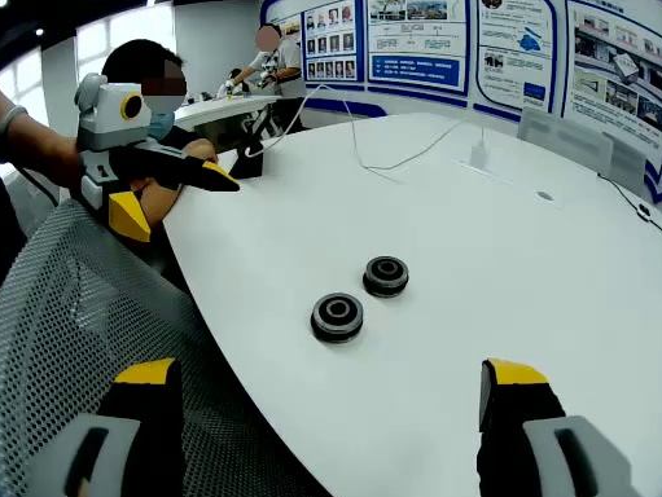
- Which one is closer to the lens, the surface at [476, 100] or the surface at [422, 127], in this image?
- The surface at [422, 127].
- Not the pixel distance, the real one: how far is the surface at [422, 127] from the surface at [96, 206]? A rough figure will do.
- 95 cm.
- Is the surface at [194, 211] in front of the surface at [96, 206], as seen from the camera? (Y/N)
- N.
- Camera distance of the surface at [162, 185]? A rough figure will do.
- 22 cm.
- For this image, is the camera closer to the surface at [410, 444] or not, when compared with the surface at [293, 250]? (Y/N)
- Y.
